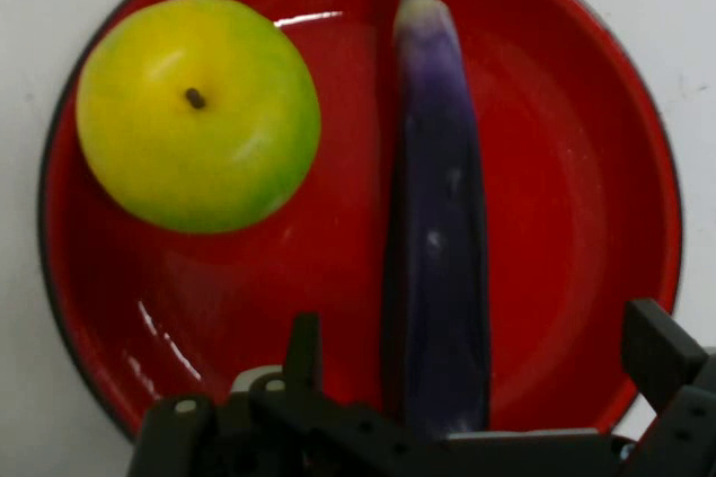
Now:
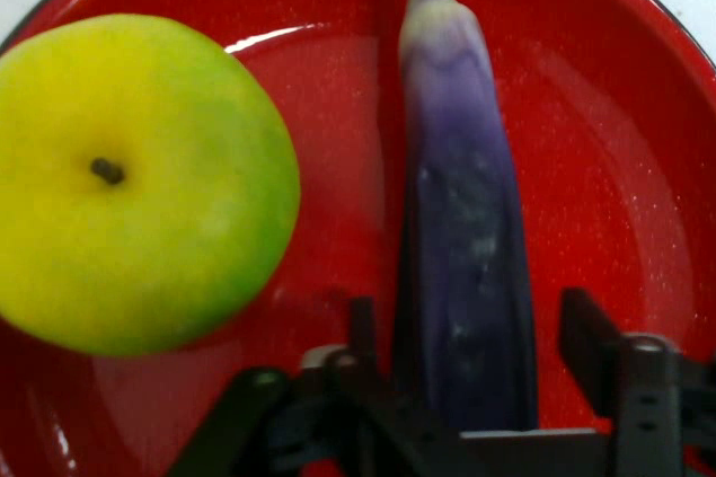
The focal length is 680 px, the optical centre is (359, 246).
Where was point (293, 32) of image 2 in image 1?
[316, 18]
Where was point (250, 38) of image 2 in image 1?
[289, 23]
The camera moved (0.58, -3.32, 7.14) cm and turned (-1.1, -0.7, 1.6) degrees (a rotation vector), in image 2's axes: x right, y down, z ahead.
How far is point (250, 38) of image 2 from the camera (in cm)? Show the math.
In image 1: (289, 23)
Lens distortion: small
Corrected for the turn = (289, 23) rotated by (1.1, 0.7, -1.6) degrees = (291, 11)
Shift in x = 291 - 250 = 41 px
Pixels from centre = 291 - 359 = -68 px
Depth = (focal length * move right - pixels from centre * move ahead) / shift = (680 * 0.58 - (-68) * 7.14) / 41 = (394.4 - (-485.52)) / 41 = 879.92 / 41 = 21.5 cm
